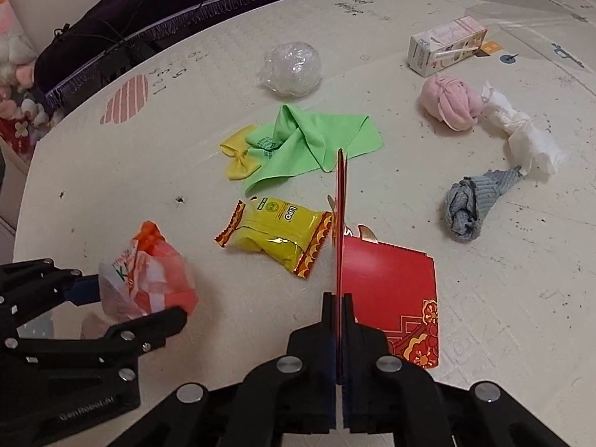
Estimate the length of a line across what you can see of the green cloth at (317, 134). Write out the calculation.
Actual size ≈ 13.9 cm
Edges: (247, 154), (371, 120)
Size in the image = √((371 - 247)² + (154 - 120)²) = 129 px
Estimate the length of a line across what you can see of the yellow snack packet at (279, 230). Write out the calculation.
Actual size ≈ 8.1 cm
Edges: (233, 213), (321, 246)
Size in the image = √((321 - 233)² + (246 - 213)²) = 94 px
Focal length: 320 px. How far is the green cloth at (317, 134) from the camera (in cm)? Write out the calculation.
Depth = focal length × actual size / size in the image = 320 × 13.9 / 129 = 34.5 cm
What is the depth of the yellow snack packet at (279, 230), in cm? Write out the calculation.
Depth = focal length × actual size / size in the image = 320 × 8.1 / 94 = 27.6 cm
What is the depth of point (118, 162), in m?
0.352
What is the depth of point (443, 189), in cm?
28.9
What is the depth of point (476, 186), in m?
0.246
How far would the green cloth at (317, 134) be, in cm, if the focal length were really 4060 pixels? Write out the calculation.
Depth = focal length × actual size / size in the image = 4060 × 13.9 / 129 = 437.5 cm
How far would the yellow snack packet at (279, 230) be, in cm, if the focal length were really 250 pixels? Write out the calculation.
Depth = focal length × actual size / size in the image = 250 × 8.1 / 94 = 21.5 cm
